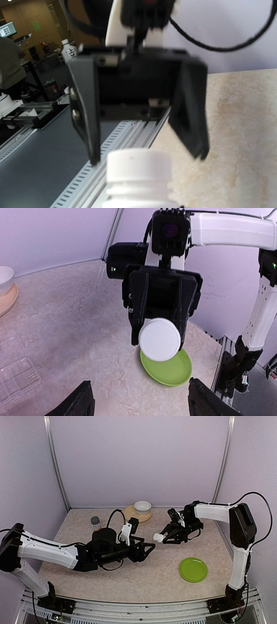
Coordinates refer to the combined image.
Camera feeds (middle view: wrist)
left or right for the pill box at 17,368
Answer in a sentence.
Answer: Compared with the jaws, the pill box at 17,368 is off to the left.
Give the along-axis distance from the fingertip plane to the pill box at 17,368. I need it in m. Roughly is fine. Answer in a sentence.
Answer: Along the gripper's pointing direction, the pill box at 17,368 lies ahead of the fingertips by 0.09 m.
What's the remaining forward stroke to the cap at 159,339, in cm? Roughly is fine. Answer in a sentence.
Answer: The approach-axis offset between the TCP and the cap at 159,339 is 2 cm.
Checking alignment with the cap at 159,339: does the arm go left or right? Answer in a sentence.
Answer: From the hand's current position, the cap at 159,339 is to the right.
